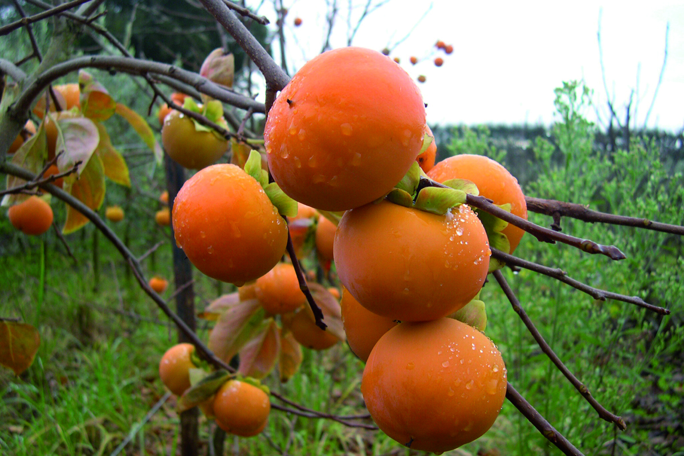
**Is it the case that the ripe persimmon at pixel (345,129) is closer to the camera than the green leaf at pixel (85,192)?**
Yep

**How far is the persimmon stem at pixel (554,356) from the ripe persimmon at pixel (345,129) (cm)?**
distance from the persimmon stem at pixel (554,356) to the ripe persimmon at pixel (345,129) is roughly 15.6 cm

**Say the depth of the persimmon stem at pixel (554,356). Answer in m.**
In camera coordinates, the persimmon stem at pixel (554,356) has a depth of 0.260 m.

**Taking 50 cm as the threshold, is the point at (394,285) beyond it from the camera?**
Nope

